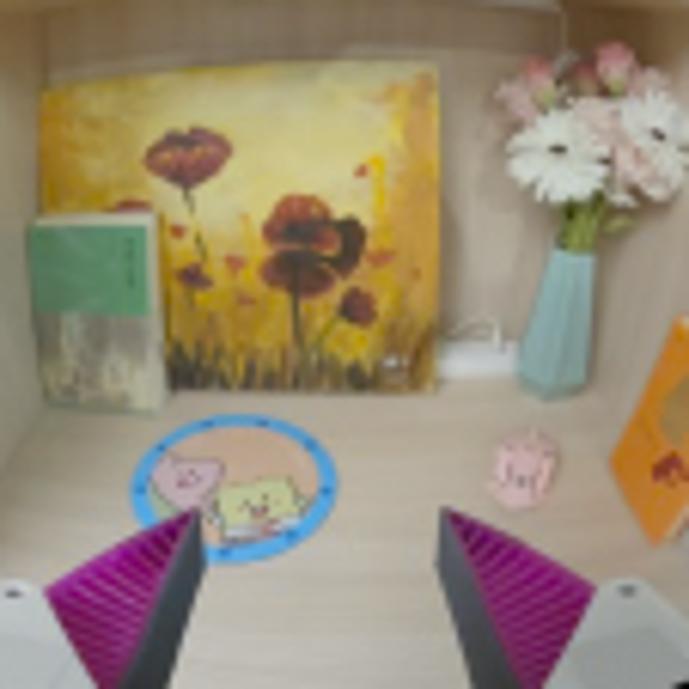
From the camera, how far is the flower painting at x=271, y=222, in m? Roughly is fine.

Approximately 0.60m.

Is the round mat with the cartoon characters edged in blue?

Yes, it has a blue border.

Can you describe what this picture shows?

A gripper with magenta-lined fingers reaches into a pale wooden space holding a poppy painting, a book, a vase of flowers, a round cartoon mat, a small pink object and an orange item at the right edge.

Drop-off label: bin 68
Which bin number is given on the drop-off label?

Bin 68

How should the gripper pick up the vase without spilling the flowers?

Grip the body of the vase gently and keep it upright while lifting slowly.

